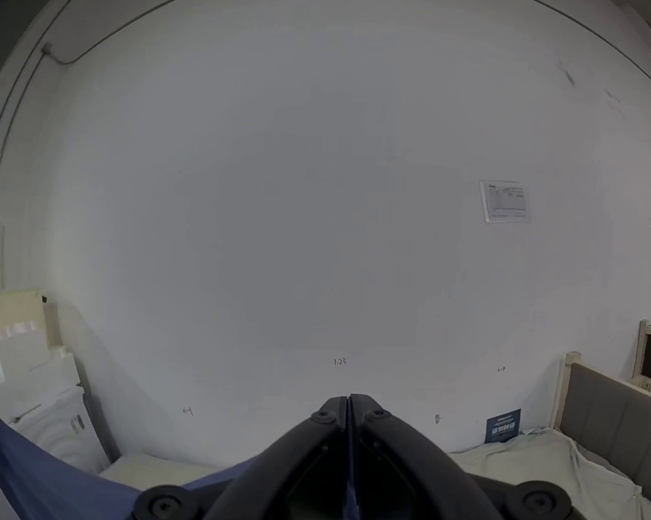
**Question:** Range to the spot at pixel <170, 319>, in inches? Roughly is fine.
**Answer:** 34

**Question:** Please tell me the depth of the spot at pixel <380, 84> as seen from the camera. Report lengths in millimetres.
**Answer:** 868

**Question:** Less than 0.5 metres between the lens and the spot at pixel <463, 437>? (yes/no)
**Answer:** No

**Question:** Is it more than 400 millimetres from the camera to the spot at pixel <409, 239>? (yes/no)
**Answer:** Yes

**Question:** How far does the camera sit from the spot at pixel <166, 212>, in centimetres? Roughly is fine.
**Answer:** 89

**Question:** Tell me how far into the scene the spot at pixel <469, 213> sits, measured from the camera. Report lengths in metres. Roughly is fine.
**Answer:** 0.82

